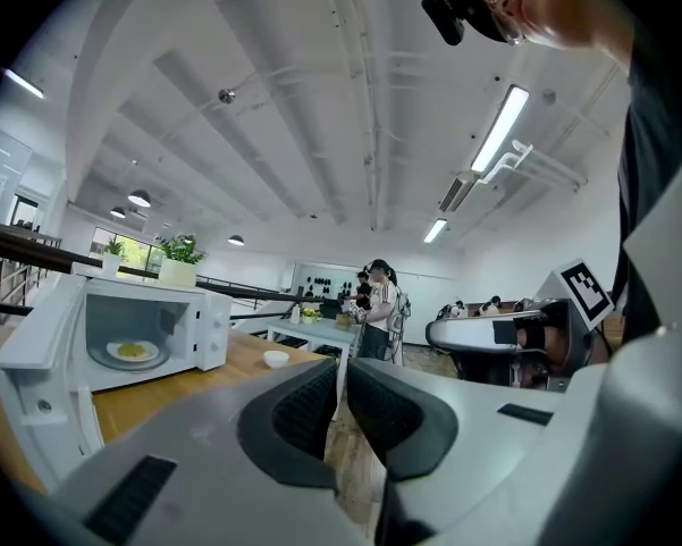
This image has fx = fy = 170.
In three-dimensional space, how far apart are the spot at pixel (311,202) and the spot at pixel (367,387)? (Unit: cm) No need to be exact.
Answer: 495 cm
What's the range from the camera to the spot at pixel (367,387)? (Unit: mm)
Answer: 84 mm
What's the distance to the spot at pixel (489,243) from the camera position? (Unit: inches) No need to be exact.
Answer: 132 in
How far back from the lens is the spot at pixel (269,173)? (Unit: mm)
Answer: 3477 mm
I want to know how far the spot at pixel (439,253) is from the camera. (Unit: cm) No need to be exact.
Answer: 478 cm
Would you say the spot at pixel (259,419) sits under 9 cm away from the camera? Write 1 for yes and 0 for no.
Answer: 1
